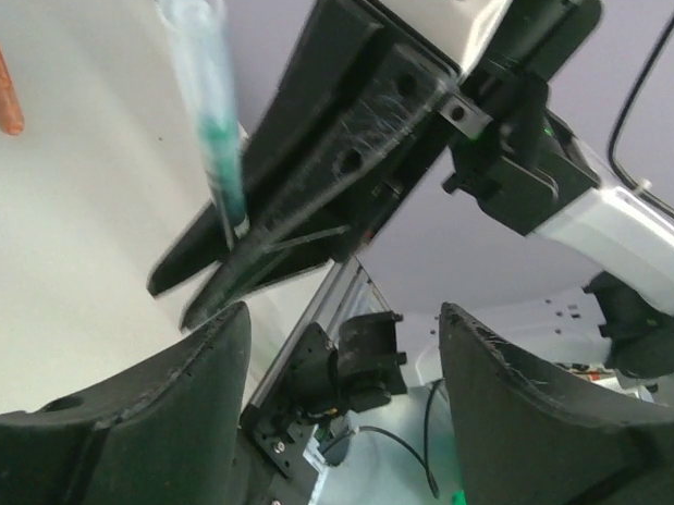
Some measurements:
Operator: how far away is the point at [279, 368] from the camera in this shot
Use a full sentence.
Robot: The point at [279, 368] lies at roughly 53.4 cm from the camera.
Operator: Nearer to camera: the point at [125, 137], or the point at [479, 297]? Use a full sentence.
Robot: Comparing how far the point at [125, 137] and the point at [479, 297] are from the camera, the nearer is the point at [125, 137].
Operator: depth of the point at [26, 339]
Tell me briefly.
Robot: The point at [26, 339] is at a depth of 34.0 cm.
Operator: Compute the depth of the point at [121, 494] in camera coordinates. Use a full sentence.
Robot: Relative to the camera, the point at [121, 494] sits at a depth of 6.6 cm.
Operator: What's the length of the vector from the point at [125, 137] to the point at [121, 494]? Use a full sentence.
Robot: The direct distance between the point at [125, 137] and the point at [121, 494] works out to 49.7 cm.
